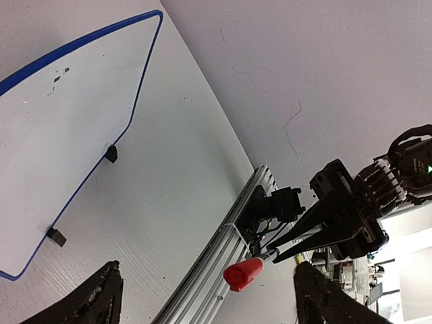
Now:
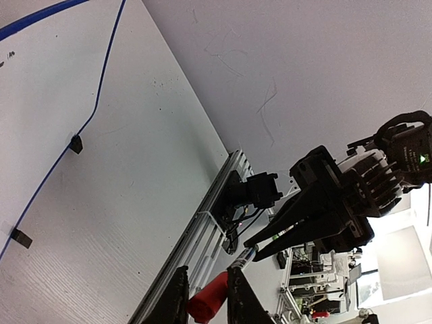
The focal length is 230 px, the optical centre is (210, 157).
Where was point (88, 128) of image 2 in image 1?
[123, 139]
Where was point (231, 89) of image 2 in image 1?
[257, 106]
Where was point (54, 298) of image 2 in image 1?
hidden
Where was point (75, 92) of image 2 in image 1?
[114, 106]
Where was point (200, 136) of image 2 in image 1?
[227, 151]
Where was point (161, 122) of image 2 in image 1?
[191, 137]
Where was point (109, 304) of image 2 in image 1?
[133, 305]
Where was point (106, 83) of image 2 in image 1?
[139, 98]
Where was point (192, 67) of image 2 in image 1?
[219, 84]
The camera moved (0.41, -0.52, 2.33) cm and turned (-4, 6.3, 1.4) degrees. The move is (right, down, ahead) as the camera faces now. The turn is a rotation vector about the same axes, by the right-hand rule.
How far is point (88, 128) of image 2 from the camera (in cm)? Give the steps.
Same point in image 1: (123, 139)
Lens distortion: too large to triangulate
Depth ≈ 34.5 cm
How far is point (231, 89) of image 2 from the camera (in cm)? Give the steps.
Same point in image 1: (257, 106)
Lens distortion: small
Without the rotation = (257, 106) rotated by (4, -6.3, -1.4) degrees = (230, 89)
Disparity in x = 230 - 231 = -1 px, too small to triangulate
Depth ≈ 68.6 cm
